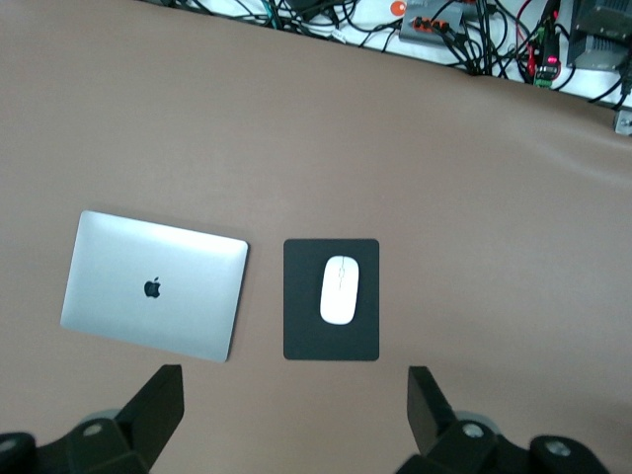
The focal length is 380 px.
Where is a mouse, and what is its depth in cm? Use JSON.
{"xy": [341, 276], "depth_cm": 64.5}
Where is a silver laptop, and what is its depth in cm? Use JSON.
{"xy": [154, 285], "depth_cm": 66.3}
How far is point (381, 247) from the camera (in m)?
0.66
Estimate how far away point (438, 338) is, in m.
0.65
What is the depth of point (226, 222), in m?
0.67
